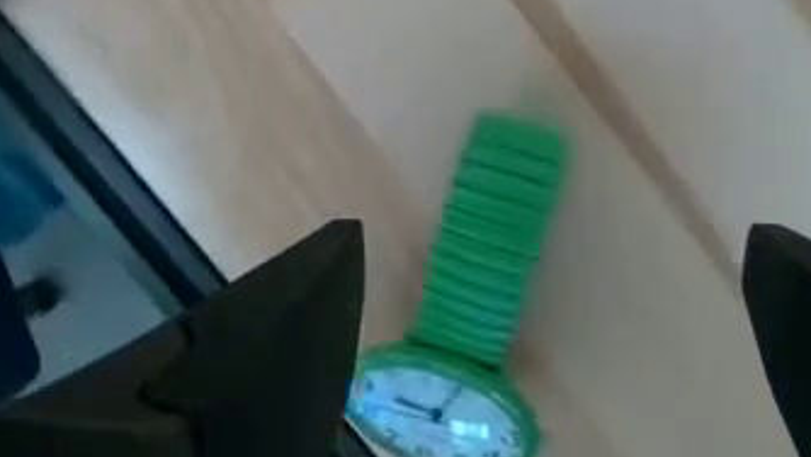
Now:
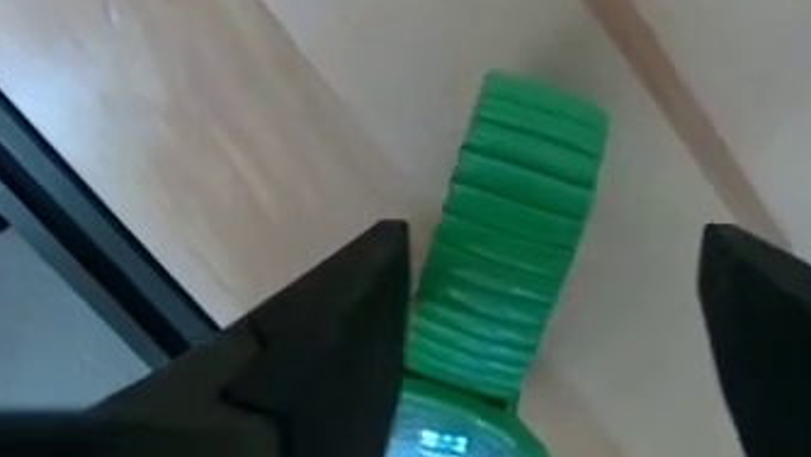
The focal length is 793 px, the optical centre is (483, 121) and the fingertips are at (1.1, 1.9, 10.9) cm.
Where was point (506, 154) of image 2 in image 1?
[494, 165]
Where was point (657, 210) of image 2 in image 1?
[615, 211]
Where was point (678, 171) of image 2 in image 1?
[629, 179]
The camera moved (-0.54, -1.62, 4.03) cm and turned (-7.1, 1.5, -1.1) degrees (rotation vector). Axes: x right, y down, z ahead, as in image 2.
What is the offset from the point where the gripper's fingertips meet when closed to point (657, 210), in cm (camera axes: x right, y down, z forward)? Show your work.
In image 1: (615, 211)
Lens distortion: small
Corrected for the turn = (615, 211) rotated by (7.1, -1.5, 1.1) degrees = (592, 114)
Parallax in y = 114 - 210 = -96 px
Pixels from centre = 114 - 121 = -7 px
Depth = (focal length * move down - pixels from centre * move ahead) / parallax = (793 * (-1.62) - (-7) * 4.03) / (-96) = (-1284.66 - (-28.21)) / (-96) = -1256.45 / (-96) = 13.1 cm
Right of the camera = (x - centre x) * depth / focal length = (657 - 483) * 13.1 / 793 = 2.9 cm
Down from the camera = (y - centre y) * depth / focal length = (210 - 121) * 13.1 / 793 = 1.5 cm
From the fingertips = (right, down, depth) - fingertips = (2.9, 1.5, 13.1) - (1.1, 1.9, 10.9) = (1.8, -0.4, 2.2) cm
Between the fingers? no
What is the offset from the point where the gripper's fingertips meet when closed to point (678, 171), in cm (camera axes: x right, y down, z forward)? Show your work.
In image 1: (629, 179)
Lens distortion: small
Corrected for the turn = (629, 179) rotated by (7.1, -1.5, 1.1) degrees = (607, 83)
Parallax in y = 83 - 171 = -88 px
Pixels from centre = 83 - 121 = -38 px
Depth = (focal length * move down - pixels from centre * move ahead) / parallax = (793 * (-1.62) - (-38) * 4.03) / (-88) = (-1284.66 - (-153.14)) / (-88) = -1131.52 / (-88) = 12.9 cm
Right of the camera = (x - centre x) * depth / focal length = (678 - 483) * 12.9 / 793 = 3.2 cm
Down from the camera = (y - centre y) * depth / focal length = (171 - 121) * 12.9 / 793 = 0.8 cm
From the fingertips = (right, down, depth) - fingertips = (3.2, 0.8, 12.9) - (1.1, 1.9, 10.9) = (2.1, -1.1, 2.0) cm
Between the fingers? no
